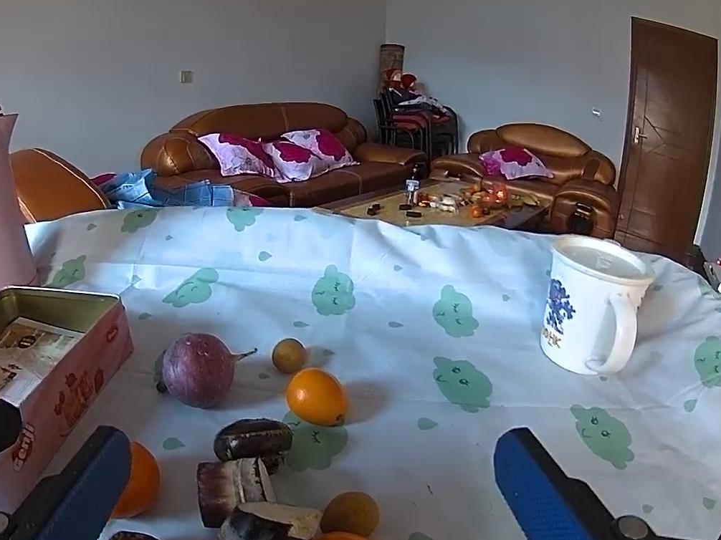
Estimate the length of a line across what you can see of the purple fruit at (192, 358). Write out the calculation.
True size ≈ 4.7 cm
Endpoints: (171, 345), (231, 384)
Size in pixels = √((231 - 171)² + (384 - 345)²) = 72 px
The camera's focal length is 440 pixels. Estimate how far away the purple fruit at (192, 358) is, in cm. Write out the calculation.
Depth = focal length × true size / size in pixels = 440 × 4.7 / 72 = 28.7 cm
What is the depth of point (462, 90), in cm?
381.9
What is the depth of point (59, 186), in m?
1.24
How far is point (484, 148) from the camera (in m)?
3.50
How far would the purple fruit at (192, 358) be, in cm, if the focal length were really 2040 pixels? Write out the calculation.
Depth = focal length × true size / size in pixels = 2040 × 4.7 / 72 = 133.2 cm
